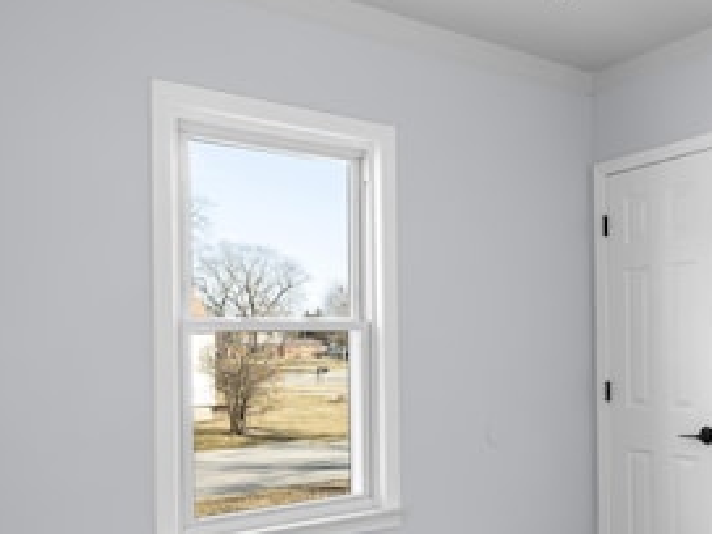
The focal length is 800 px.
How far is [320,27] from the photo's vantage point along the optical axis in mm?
3160

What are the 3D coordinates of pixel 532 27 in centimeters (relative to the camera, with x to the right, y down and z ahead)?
(73, -98, 328)

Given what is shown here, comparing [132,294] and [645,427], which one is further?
[645,427]

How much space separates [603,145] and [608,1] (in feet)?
2.87

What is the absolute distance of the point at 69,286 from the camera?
8.79 feet

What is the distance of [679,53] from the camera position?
329 cm

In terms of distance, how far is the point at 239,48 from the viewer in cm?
300

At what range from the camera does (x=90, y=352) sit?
8.81 ft

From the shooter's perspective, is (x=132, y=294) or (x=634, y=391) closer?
(x=132, y=294)

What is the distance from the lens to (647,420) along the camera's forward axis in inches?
132

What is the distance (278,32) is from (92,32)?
613 mm

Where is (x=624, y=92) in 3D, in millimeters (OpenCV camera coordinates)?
(1245, -812, 3603)

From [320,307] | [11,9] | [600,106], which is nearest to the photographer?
[11,9]

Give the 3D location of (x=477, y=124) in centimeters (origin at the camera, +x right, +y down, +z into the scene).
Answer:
(54, -61, 347)

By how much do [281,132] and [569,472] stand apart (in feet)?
6.41

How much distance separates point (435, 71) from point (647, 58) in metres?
0.96

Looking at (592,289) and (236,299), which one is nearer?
(236,299)

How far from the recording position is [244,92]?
3001mm

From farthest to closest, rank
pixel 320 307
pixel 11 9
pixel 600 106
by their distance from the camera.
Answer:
pixel 600 106
pixel 320 307
pixel 11 9

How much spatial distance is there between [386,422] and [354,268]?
0.63 m

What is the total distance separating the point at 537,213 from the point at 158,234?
164 cm

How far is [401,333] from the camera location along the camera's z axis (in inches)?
126

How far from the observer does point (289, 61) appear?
309 centimetres
